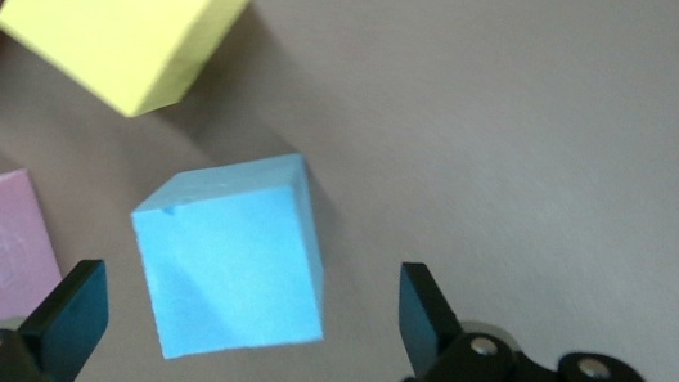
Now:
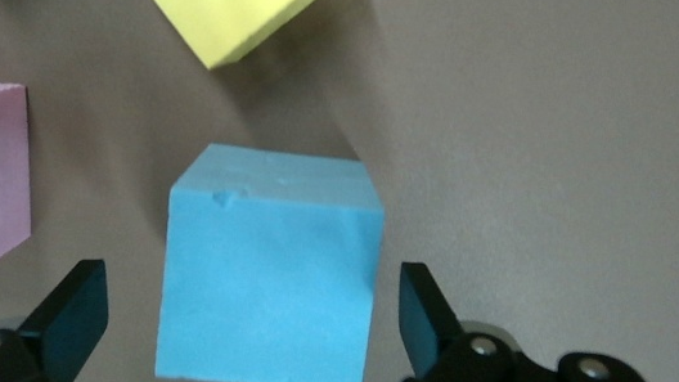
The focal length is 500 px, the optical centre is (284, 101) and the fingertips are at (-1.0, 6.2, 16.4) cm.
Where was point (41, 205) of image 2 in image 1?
[64, 258]
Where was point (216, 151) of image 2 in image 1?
[180, 177]
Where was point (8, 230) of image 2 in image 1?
[41, 283]
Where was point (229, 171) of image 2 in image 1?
[183, 189]
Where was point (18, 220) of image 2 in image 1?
[48, 274]
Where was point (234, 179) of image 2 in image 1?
[184, 193]
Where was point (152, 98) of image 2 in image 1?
[123, 151]
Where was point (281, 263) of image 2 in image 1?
[228, 246]
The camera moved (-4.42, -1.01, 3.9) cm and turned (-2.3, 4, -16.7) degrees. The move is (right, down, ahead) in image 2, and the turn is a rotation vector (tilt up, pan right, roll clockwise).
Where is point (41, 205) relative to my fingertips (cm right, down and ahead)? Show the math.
In image 1: (64, 258)
Lens distortion: small
With the camera's turn undone = (64, 258) rotated by (2.3, -4, 16.7) degrees = (-11, 165)
Disparity in x = -11 - 41 = -52 px
Pixels from centre = -11 - 284 = -295 px
Depth = (focal length * move right - pixels from centre * move ahead) / disparity = (500 * (-4.42) - (-295) * 3.9) / (-52) = (-2210 - (-1150.5)) / (-52) = -1059.5 / (-52) = 20.4 cm
Right of the camera = (x - centre x) * depth / focal length = (41 - 284) * 20.4 / 500 = -9.9 cm
Down from the camera = (y - centre y) * depth / focal length = (205 - 101) * 20.4 / 500 = 4.2 cm
From the fingertips = (right, down, depth) - fingertips = (-9.9, 4.2, 20.4) - (-1.0, 6.2, 16.4) = (-8.9, -2.0, 4.0) cm
Is that point where the fingertips would close? no
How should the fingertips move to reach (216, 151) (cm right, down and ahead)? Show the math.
In image 1: (180, 177)
Lens distortion: small
With the camera's turn undone = (180, 177) rotated by (2.3, -4, 16.7) degrees = (129, 119)
Disparity in x = 129 - 216 = -87 px
Pixels from centre = 129 - 284 = -155 px
Depth = (focal length * move right - pixels from centre * move ahead) / disparity = (500 * (-4.42) - (-155) * 3.9) / (-87) = (-2210 - (-604.5)) / (-87) = -1605.5 / (-87) = 18.5 cm
Right of the camera = (x - centre x) * depth / focal length = (216 - 284) * 18.5 / 500 = -2.5 cm
Down from the camera = (y - centre y) * depth / focal length = (151 - 101) * 18.5 / 500 = 1.9 cm
From the fingertips = (right, down, depth) - fingertips = (-2.5, 1.9, 18.5) - (-1.0, 6.2, 16.4) = (-1.5, -4.3, 2.1) cm
Is that point where the fingertips would close? no
